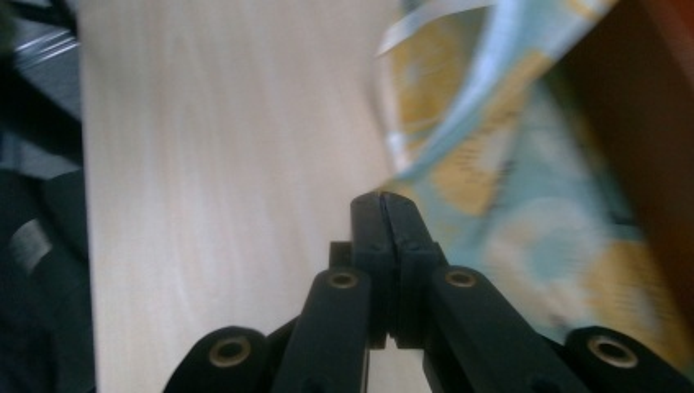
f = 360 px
sensor-to-spot at pixel (516, 274) distance (centimetres):
13.9
the bag at (509, 203) observed depth (centimetres):
14.6
the spot at pixel (241, 59) observed depth (centimetres):
19.6
the bag at (509, 203) to the spot at pixel (516, 274) dist (centimetres):
2.8
lens-to-spot at pixel (414, 272) distance (centimetres):
7.6
nearer item, the spot at pixel (593, 169) vs the spot at pixel (87, 87):
spot at pixel (593, 169)
